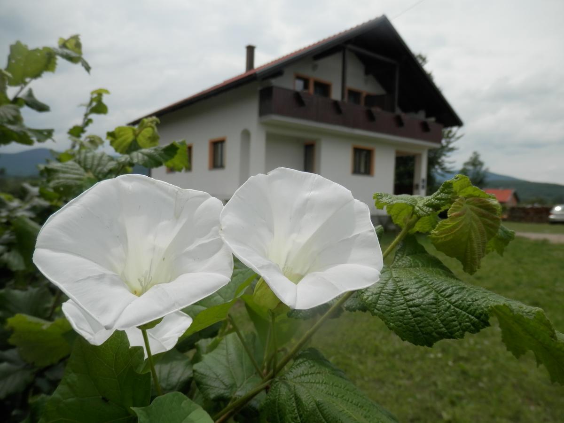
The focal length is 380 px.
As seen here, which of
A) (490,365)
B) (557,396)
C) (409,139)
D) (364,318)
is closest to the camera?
(557,396)

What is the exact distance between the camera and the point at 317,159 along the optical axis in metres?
11.7

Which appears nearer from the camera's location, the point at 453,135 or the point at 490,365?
the point at 490,365

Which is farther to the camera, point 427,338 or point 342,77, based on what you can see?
point 342,77

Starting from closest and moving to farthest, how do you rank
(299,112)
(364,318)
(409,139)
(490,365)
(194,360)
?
(194,360) → (490,365) → (364,318) → (299,112) → (409,139)

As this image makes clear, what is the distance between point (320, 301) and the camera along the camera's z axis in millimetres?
290

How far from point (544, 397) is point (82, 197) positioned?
11.5 feet

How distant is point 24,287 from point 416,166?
49.2ft

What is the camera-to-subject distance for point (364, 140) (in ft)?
42.4

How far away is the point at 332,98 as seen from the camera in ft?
36.2

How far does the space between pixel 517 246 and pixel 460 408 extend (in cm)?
868

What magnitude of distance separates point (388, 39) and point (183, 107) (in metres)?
7.08

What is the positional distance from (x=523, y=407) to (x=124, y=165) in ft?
10.1

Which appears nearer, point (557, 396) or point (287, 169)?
point (287, 169)

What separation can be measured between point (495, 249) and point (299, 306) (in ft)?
1.78

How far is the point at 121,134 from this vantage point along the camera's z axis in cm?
129

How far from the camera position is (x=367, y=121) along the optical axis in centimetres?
1176

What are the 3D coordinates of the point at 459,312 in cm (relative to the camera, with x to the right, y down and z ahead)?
(20, 11, 43)

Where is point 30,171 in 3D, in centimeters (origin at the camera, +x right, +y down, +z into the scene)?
(-123, -20, 185)

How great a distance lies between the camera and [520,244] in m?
10.4

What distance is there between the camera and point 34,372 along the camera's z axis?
1020mm

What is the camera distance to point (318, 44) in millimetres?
10336

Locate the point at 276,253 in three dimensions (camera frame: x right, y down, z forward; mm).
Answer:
(-6, 46, 415)
